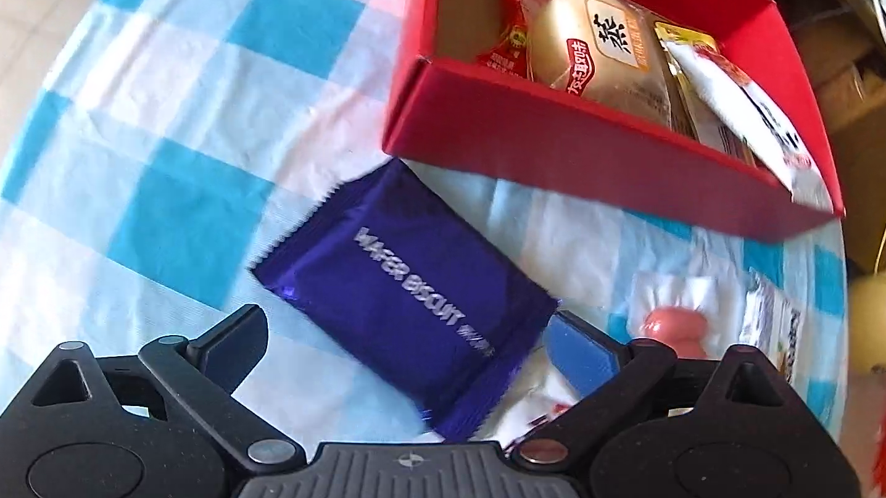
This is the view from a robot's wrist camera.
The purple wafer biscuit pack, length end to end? 4.0 inches.
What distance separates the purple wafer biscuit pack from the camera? Its depth is about 6.7 inches.
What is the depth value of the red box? It's about 6.3 inches away.
